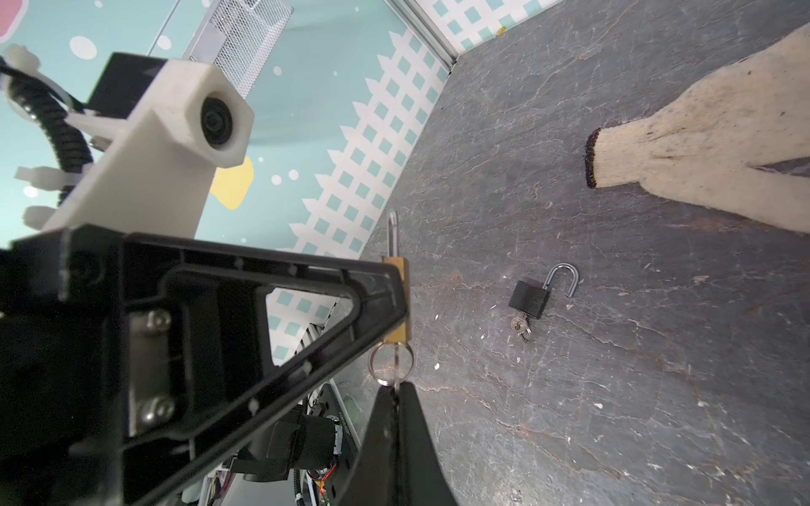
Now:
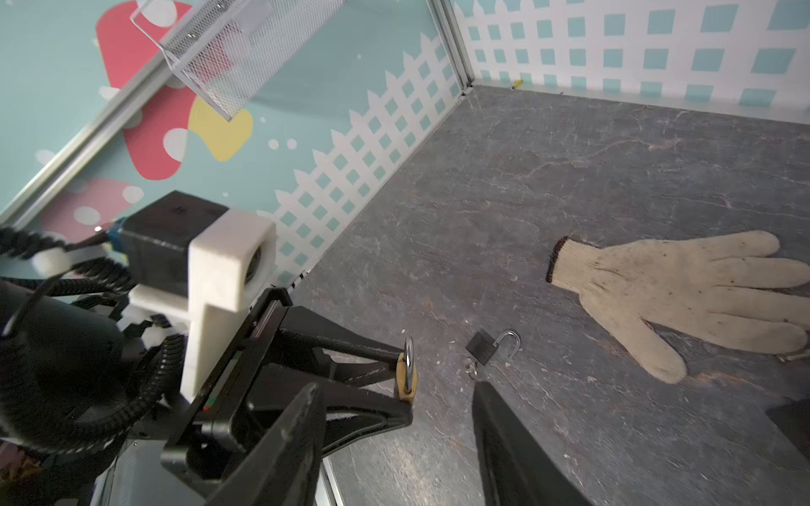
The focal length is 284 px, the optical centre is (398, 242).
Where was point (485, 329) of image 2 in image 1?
[529, 276]
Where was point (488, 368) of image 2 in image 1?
[545, 320]
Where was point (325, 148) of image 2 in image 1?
[326, 170]
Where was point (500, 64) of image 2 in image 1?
[477, 23]
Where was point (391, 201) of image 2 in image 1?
[402, 196]
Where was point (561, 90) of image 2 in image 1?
[546, 7]
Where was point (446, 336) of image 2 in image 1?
[485, 303]
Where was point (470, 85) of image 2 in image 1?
[454, 62]
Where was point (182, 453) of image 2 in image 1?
moved
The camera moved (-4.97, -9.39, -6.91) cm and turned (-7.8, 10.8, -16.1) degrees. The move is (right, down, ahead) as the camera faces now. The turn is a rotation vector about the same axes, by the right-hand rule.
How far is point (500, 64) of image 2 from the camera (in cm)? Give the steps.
Match in image 1: (477, 23)
Lens distortion: small, but non-square pixels can throw off triangulation
Estimated depth ≈ 65.9 cm
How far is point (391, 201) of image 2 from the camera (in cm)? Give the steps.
Match in image 1: (402, 196)
Lens distortion: small
Corrected for the turn = (402, 196) rotated by (7.8, -10.8, 16.1) degrees = (367, 150)
Shift in y = 150 − 201 = -51 px
Pixels from centre = 150 − 242 = -92 px
Depth = (focal length × move down − pixels from centre × move ahead) / shift = (284 × (-9.39) − (-92) × (-6.91)) / (-51) = (-2666.76 − 635.72) / (-51) = -3302.48 / (-51) = 64.8 cm
